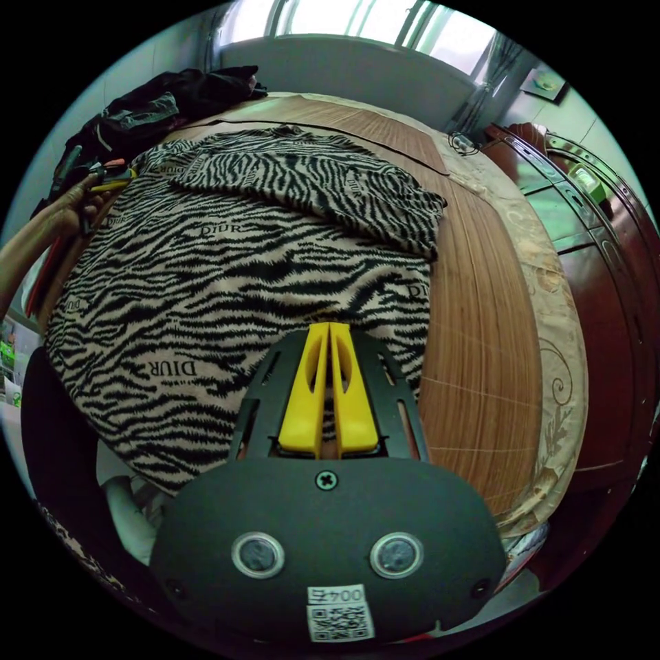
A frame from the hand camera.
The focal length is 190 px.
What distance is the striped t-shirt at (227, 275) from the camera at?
Maybe 17.7 centimetres.
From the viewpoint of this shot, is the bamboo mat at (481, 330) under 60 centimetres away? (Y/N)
Y.
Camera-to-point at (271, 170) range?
It's 23.9 centimetres away.
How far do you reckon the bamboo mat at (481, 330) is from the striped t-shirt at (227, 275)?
Around 33.1 centimetres.
